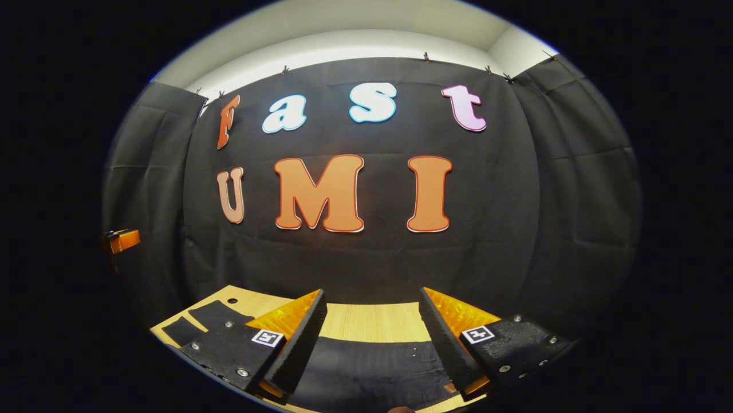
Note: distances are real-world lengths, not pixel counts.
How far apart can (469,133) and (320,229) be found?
0.76 metres

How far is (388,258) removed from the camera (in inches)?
25.59

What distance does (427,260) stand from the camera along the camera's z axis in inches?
25.70

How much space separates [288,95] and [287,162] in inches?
17.20

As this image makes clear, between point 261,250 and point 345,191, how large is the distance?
47.8 cm

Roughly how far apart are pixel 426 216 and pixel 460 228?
159mm

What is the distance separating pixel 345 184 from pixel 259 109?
66.3 cm

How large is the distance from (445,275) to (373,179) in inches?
20.38

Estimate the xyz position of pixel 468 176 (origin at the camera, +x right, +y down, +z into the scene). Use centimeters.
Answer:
(40.0, -15.6, 63.7)

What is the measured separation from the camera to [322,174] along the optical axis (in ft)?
2.08

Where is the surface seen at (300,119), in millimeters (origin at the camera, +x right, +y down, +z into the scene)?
(-295, -458, 674)

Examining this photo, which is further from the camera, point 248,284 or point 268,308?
point 248,284

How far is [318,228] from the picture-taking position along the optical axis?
25.45 inches

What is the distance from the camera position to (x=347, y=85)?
668 millimetres

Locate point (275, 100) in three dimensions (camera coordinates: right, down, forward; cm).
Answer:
(-45.9, -62.2, 66.9)

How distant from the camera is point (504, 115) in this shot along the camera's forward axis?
0.63 meters

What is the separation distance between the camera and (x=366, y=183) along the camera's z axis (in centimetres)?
62.4

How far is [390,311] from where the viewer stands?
0.64 metres

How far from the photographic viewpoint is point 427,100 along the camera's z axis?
25.62 inches
